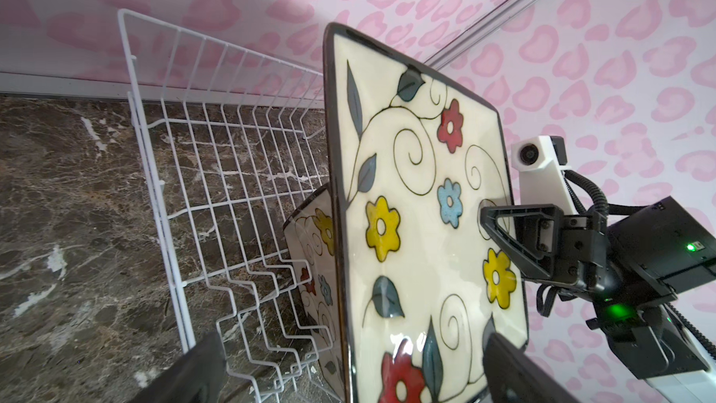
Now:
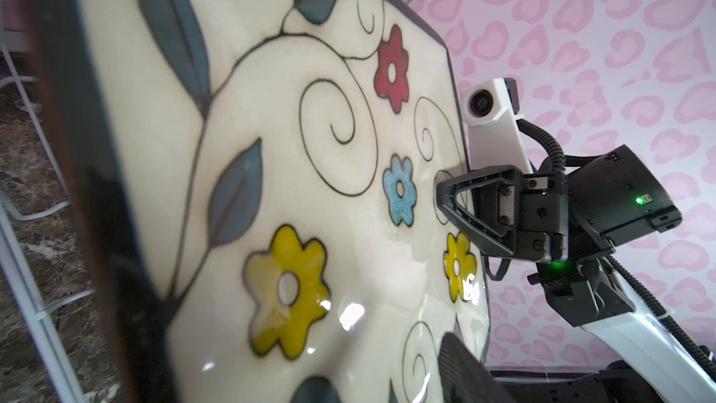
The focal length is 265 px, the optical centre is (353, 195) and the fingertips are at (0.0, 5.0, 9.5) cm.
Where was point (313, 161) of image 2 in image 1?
[398, 169]
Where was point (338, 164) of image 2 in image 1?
[410, 174]
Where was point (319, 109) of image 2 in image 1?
[403, 144]
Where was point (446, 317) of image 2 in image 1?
[481, 308]
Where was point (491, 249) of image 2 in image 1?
[530, 269]
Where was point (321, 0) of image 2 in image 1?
[410, 90]
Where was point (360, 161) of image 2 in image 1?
[423, 176]
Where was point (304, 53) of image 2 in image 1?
[399, 115]
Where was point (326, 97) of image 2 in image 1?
[408, 138]
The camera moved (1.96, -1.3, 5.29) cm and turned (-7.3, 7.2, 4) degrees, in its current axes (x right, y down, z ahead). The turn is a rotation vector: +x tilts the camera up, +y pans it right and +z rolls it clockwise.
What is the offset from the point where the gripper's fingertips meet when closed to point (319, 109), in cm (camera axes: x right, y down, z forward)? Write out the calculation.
Match in image 1: (403, 144)
Lens distortion: small
Without the rotation = (403, 144) rotated by (7.3, -7.2, -4) degrees = (365, 107)
Parallax in x = 365 - 319 = 46 px
Pixels from centre = 365 - 353 = 12 px
Depth = (focal length * move right - pixels from centre * move ahead) / parallax = (265 * 1.96 - 12 * 5.29) / 46 = (519.4 - 63.48) / 46 = 455.92 / 46 = 9.9 cm
Right of the camera ~ -1.3 cm
Down from the camera ~ -3.0 cm
Offset = (right, down, depth) - fingertips = (-1.3, -3.0, 9.9) - (0.0, 5.0, 9.5) = (-1.3, -8.0, 0.4) cm
Between the fingers? no
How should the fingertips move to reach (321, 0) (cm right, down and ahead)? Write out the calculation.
Match in image 1: (410, 90)
Lens distortion: small
Without the rotation = (410, 90) rotated by (7.3, -7.2, -4) degrees = (369, 48)
Parallax in x = 369 - 321 = 48 px
Pixels from centre = 369 - 353 = 16 px
Depth = (focal length * move right - pixels from centre * move ahead) / parallax = (265 * 1.96 - 16 * 5.29) / 48 = (519.4 - 84.64) / 48 = 434.76 / 48 = 9.1 cm
Right of the camera ~ -1.1 cm
Down from the camera ~ -6.2 cm
Offset = (right, down, depth) - fingertips = (-1.1, -6.2, 9.1) - (0.0, 5.0, 9.5) = (-1.1, -11.2, -0.4) cm
Between the fingers? no
